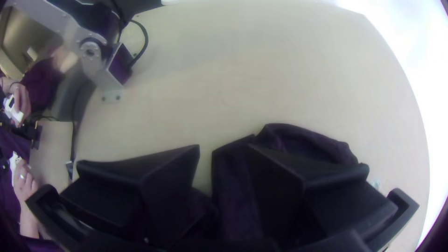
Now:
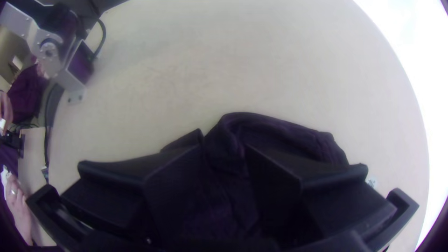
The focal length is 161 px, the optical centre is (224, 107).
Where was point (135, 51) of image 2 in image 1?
[178, 60]
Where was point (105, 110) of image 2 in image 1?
[149, 113]
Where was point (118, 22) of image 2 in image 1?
[156, 26]
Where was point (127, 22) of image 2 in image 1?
[163, 29]
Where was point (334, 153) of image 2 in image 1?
[349, 158]
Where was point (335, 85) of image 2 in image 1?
[351, 104]
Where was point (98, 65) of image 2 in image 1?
[137, 68]
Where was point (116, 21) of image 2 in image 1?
[154, 25]
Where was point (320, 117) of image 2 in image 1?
[338, 130]
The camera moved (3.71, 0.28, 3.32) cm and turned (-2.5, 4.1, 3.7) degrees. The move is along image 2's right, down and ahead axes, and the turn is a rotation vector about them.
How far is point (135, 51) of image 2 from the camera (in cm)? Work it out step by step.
In image 1: (178, 60)
Lens distortion: too large to triangulate
Estimated depth ≈ 21.0 cm
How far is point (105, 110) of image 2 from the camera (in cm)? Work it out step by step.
In image 1: (149, 113)
Lens distortion: too large to triangulate
Estimated depth ≈ 17.1 cm
